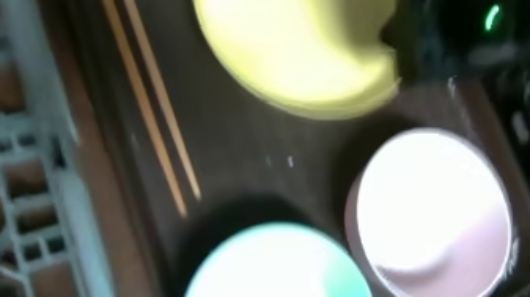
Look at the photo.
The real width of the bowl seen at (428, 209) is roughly 13 cm.
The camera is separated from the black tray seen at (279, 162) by 37 cm.
